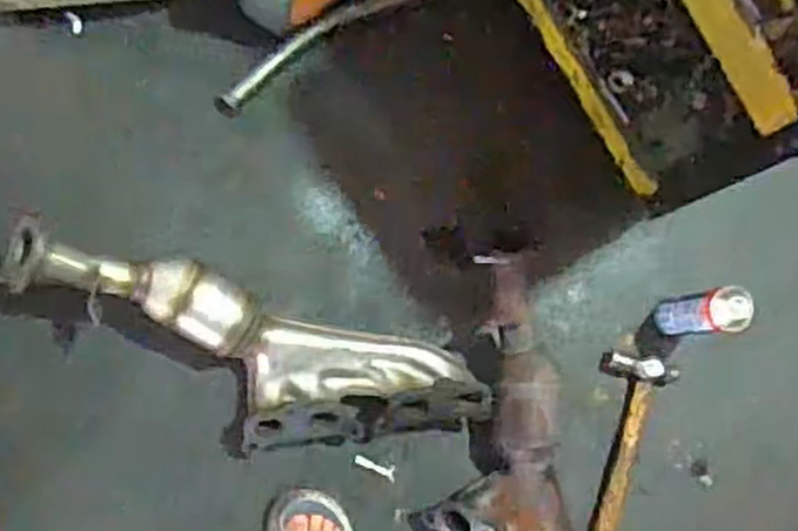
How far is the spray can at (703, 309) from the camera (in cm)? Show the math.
Endpoints: (650, 316), (755, 307)
Real span ≈ 15.3 cm
Span in the image = √((755 − 650)² + (316 − 307)²) = 105 px
Focal length ≈ 890 px
Distance from the camera = focal length × real span / span in the image = 890 × 15.3 / 105 = 129.7 cm
